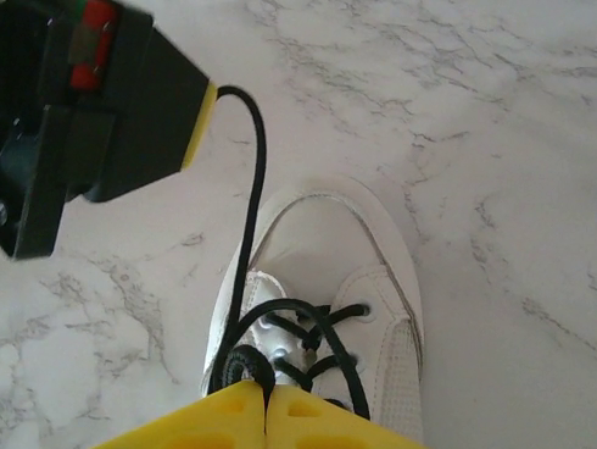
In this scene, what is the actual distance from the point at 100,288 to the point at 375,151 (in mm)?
173

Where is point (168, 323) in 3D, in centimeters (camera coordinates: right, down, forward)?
(-6.7, 5.1, 24.3)

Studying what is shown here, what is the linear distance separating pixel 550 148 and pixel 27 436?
0.298m

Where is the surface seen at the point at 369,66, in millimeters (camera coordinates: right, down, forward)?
(45, -99, 306)

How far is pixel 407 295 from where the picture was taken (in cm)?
17.6

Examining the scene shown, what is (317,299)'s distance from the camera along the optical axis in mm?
176

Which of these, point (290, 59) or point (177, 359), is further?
point (290, 59)

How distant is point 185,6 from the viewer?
39.3cm

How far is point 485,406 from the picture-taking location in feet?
0.635

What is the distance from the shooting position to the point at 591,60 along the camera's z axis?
0.881 feet

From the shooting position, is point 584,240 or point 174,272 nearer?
point 584,240

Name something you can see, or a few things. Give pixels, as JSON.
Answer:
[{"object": "taut lace strand", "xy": [260, 179]}]

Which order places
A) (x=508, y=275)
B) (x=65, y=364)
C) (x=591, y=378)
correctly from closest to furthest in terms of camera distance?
1. (x=591, y=378)
2. (x=508, y=275)
3. (x=65, y=364)

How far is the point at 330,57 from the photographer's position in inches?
12.53

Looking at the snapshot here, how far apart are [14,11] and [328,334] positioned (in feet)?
0.405

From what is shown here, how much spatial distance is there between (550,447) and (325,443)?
14.9 cm

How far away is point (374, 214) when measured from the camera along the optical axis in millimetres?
197

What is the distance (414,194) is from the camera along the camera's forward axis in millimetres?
251
